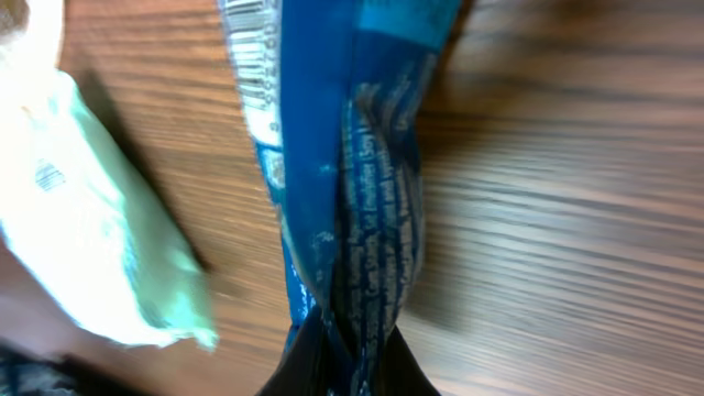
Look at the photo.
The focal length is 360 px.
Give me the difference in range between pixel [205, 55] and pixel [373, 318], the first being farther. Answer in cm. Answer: 4.5 cm
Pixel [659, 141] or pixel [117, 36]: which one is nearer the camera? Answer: pixel [659, 141]
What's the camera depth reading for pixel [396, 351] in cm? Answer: 6.8 cm
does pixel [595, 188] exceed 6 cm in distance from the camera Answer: yes
